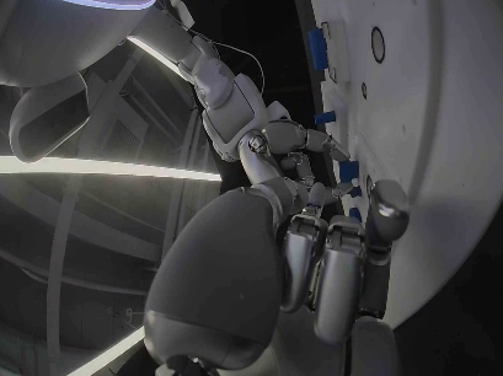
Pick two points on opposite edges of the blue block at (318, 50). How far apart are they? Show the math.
Actual size ≈ 5.4 cm
Edge pixels: (314, 28), (323, 69)
Size in pixels = √((323 − 314)² + (69 − 28)²) = 42 px
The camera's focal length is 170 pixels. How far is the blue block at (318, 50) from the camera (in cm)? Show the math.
Distance from the camera = focal length × actual size ÷ size in pixels = 170 × 5.4 ÷ 42 = 21.9 cm
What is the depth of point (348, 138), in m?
0.222
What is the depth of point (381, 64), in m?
0.081
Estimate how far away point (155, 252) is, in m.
2.344
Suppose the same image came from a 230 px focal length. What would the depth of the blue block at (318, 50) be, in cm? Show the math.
Distance from the camera = focal length × actual size ÷ size in pixels = 230 × 5.4 ÷ 42 = 29.6 cm
